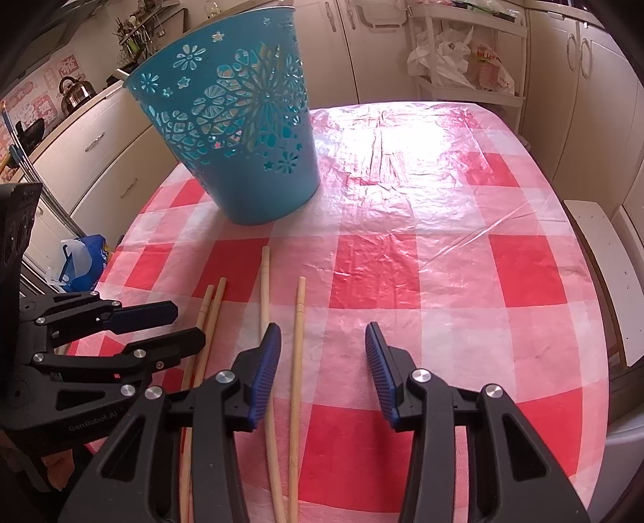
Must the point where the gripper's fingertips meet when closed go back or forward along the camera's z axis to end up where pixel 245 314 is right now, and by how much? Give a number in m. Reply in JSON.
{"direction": "forward", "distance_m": 0.029}

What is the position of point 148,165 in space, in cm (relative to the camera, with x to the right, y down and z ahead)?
(-98.8, -58.9, 104.3)

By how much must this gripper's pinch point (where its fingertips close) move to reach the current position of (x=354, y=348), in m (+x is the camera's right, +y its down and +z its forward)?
(0.016, 0.007, 0.001)

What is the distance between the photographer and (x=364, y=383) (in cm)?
11.8

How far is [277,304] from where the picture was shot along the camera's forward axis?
0.158 metres

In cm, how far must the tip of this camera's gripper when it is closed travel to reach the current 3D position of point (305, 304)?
3.1

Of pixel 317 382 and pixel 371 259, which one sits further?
pixel 371 259

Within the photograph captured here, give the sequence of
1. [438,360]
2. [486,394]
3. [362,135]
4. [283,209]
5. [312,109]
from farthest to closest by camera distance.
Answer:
[312,109] > [362,135] > [283,209] > [438,360] > [486,394]

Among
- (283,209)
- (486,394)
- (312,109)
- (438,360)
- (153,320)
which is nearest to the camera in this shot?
(486,394)

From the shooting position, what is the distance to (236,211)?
0.635 feet

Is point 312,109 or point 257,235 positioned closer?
point 257,235

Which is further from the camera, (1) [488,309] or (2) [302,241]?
(2) [302,241]

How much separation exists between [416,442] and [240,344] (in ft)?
0.400

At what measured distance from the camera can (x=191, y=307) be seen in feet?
0.559

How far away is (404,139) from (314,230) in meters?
0.155

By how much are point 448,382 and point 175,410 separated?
0.405 ft

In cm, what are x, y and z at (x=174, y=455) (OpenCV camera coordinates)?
(-4.9, 6.2, 5.3)

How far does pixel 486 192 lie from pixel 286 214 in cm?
17.4

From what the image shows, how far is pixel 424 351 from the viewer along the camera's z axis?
12.0 centimetres

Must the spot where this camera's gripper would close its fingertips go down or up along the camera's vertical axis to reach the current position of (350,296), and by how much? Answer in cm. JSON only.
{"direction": "up", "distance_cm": 2.0}

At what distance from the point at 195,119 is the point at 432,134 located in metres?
0.239

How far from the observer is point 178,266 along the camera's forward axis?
20.0 cm

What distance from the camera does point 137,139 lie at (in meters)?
0.920

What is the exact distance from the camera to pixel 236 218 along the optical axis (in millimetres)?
203

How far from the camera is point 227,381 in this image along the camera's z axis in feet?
0.245

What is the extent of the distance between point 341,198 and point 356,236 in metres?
0.045

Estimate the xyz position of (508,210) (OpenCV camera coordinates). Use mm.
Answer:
(149, -48, 154)
